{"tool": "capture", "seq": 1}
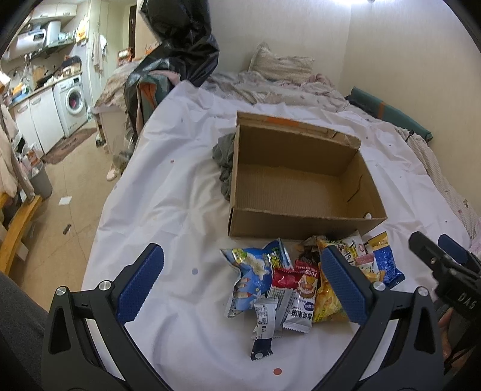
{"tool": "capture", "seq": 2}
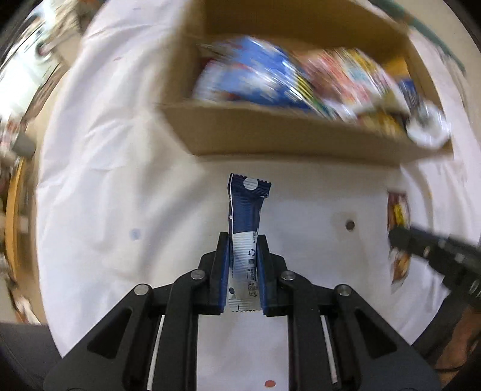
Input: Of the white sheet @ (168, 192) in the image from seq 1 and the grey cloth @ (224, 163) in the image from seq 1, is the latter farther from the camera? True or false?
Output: true
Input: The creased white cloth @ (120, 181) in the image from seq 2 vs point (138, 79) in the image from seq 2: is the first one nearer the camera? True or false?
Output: true
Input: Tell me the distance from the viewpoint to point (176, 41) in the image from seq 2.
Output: Roughly 10 cm from the viewpoint.
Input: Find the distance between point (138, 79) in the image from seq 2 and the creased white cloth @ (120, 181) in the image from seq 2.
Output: Approximately 15 cm.
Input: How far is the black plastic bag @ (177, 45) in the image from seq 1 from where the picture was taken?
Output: The black plastic bag @ (177, 45) in the image from seq 1 sits about 70 cm away.
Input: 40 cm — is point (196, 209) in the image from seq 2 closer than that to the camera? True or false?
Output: true
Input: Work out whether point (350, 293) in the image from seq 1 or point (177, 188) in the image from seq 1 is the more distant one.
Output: Point (177, 188) in the image from seq 1, I'd say.
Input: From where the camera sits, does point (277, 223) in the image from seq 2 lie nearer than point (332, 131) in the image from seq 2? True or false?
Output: false
